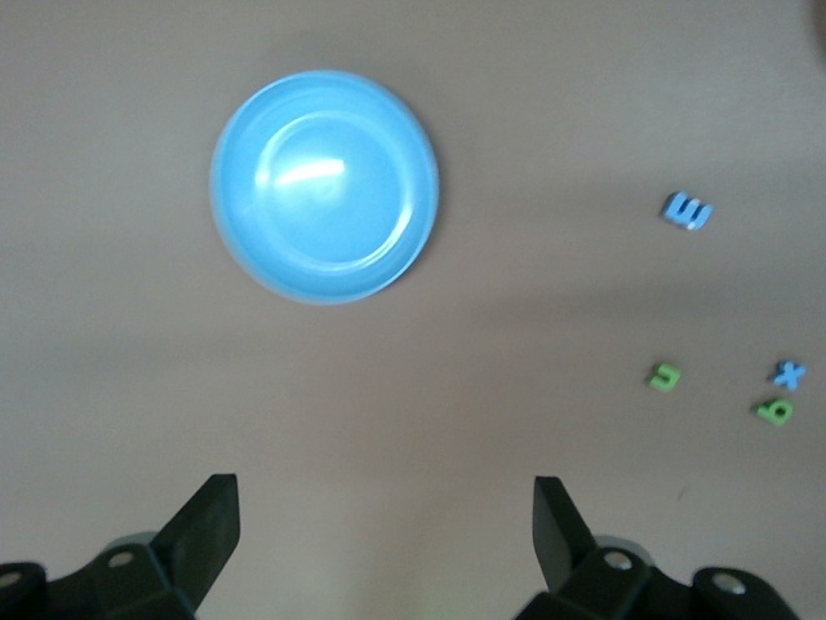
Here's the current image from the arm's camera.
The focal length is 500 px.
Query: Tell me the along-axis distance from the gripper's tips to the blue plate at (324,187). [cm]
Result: 31.1cm
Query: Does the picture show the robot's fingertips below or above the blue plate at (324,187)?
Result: below
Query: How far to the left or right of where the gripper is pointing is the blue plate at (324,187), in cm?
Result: 7.6cm to the left
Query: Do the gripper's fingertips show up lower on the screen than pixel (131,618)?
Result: no
